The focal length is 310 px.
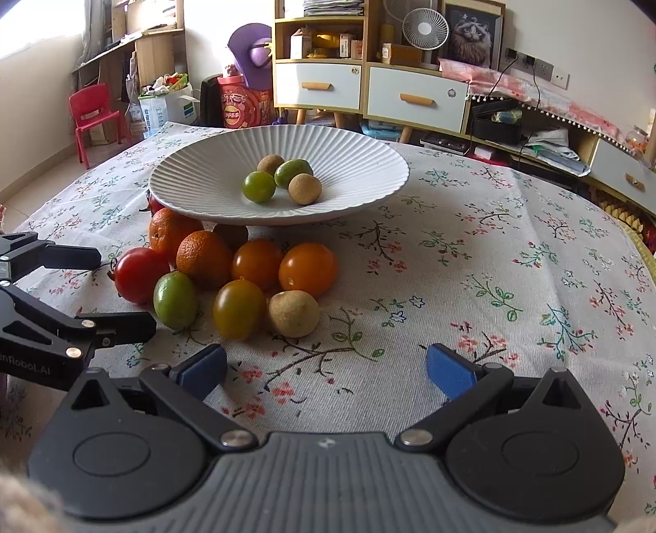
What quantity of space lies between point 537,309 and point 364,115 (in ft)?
3.59

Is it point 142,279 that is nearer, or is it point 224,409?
point 224,409

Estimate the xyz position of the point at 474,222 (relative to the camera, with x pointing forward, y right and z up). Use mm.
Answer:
(238, 129, 48)

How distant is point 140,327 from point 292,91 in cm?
121.8

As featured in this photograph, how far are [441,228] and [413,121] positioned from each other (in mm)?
958

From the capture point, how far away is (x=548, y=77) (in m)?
0.81

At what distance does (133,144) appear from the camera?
5.011 feet

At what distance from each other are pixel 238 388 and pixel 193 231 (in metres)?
0.11

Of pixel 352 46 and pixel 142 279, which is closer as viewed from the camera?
pixel 142 279

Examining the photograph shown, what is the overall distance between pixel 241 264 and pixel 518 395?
0.15 metres

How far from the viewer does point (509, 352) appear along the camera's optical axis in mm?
142

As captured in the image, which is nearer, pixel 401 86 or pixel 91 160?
pixel 401 86

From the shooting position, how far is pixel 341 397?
13.0 cm

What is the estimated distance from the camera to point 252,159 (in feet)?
0.93

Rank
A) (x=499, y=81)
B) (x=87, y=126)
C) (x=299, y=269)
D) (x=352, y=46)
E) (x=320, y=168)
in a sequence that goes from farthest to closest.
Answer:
1. (x=87, y=126)
2. (x=352, y=46)
3. (x=499, y=81)
4. (x=320, y=168)
5. (x=299, y=269)

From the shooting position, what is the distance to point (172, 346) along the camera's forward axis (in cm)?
15.2

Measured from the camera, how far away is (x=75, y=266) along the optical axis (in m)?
0.18

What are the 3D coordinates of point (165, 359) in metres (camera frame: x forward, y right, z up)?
(0.145, -0.087, -0.044)

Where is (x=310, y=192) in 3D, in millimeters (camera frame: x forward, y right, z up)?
(229, -12, 67)

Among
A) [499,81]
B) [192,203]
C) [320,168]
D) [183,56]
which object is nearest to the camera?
[192,203]

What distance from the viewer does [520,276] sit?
187 millimetres

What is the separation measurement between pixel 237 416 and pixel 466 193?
0.28 meters

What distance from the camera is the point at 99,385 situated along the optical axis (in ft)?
0.20
